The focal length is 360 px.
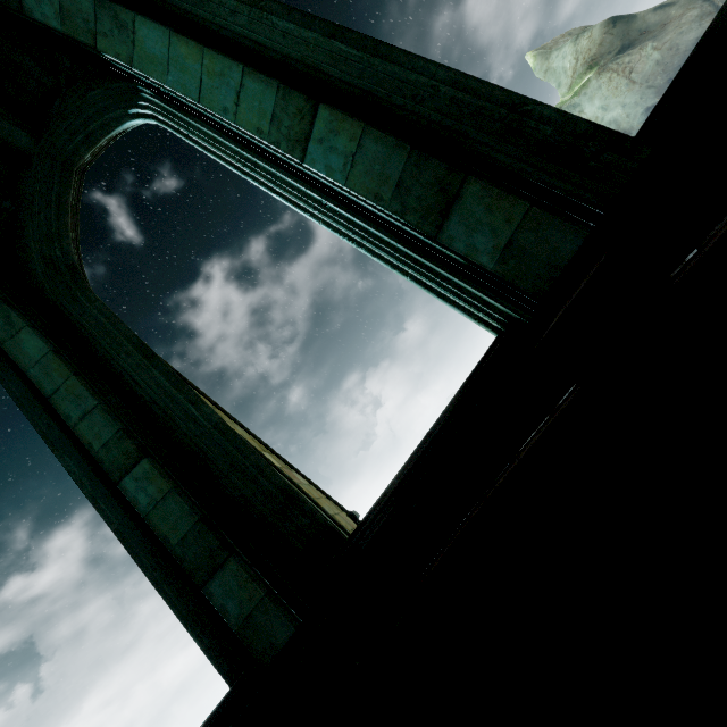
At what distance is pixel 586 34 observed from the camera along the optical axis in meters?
34.8

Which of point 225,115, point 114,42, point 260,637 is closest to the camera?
point 260,637

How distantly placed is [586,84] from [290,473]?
4748cm

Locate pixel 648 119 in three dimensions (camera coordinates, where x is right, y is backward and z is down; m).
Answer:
(1.52, -1.94, -1.30)

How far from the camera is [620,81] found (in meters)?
33.5

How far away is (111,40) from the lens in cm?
329

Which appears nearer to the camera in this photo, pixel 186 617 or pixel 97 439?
pixel 186 617

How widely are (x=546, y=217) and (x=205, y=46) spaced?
2.99 m

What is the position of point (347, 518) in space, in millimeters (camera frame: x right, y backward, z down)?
(-322, -7102, 3029)

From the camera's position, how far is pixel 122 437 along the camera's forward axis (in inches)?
131

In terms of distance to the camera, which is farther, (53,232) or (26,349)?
(53,232)

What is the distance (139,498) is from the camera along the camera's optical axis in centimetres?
312

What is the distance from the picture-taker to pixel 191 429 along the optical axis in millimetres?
3572

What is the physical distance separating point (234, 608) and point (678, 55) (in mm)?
47694

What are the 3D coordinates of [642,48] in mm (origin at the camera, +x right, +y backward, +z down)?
(24550, -32000, -27750)

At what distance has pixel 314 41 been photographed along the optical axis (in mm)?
2605

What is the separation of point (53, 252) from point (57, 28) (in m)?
2.32

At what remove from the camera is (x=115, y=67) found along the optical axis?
3561 mm

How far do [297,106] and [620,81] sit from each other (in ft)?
151

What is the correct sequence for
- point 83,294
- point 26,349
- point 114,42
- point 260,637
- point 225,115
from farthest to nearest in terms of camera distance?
point 83,294
point 26,349
point 114,42
point 225,115
point 260,637

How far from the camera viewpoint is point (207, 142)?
370 cm

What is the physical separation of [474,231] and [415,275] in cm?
80

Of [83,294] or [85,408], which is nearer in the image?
[85,408]
